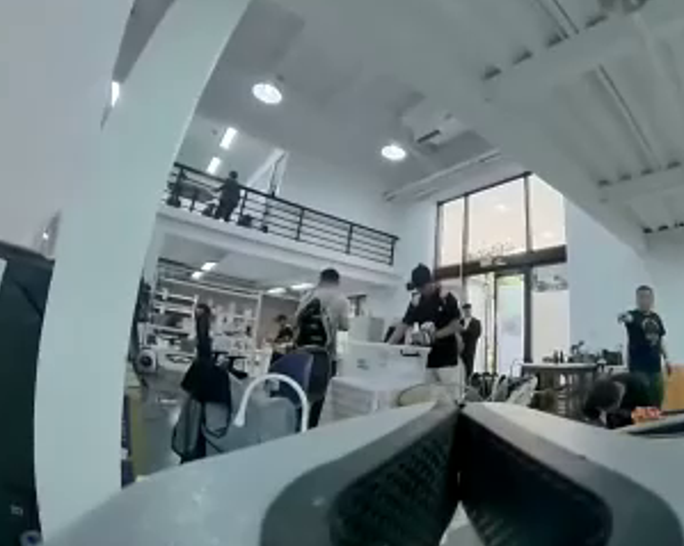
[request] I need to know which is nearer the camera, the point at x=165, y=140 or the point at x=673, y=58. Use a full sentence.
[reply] Comparing how far the point at x=165, y=140 and the point at x=673, y=58 are from the camera, the nearer is the point at x=165, y=140.
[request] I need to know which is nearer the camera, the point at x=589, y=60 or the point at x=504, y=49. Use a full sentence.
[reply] Comparing how far the point at x=589, y=60 and the point at x=504, y=49 are from the camera, the nearer is the point at x=589, y=60.
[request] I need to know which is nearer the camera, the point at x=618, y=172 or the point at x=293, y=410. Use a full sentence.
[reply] Comparing how far the point at x=618, y=172 and the point at x=293, y=410 are from the camera, the nearer is the point at x=293, y=410.
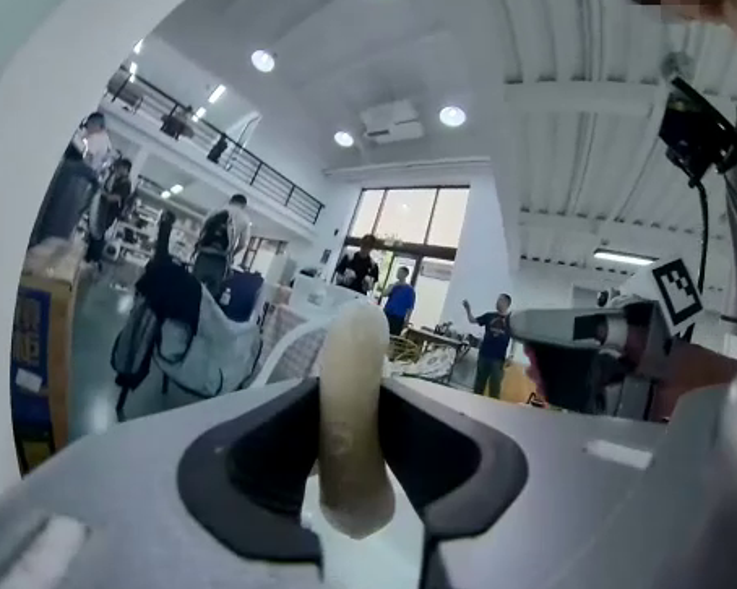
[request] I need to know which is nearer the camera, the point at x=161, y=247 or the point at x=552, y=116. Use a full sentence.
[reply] Comparing how far the point at x=161, y=247 and the point at x=552, y=116 are from the camera, the nearer is the point at x=552, y=116.
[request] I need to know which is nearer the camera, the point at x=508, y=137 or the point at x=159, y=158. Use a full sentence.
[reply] Comparing how far the point at x=508, y=137 and the point at x=159, y=158 are from the camera, the nearer is the point at x=508, y=137.
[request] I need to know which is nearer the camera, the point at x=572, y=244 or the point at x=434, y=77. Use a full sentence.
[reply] Comparing how far the point at x=572, y=244 and the point at x=434, y=77 are from the camera, the nearer is the point at x=572, y=244.
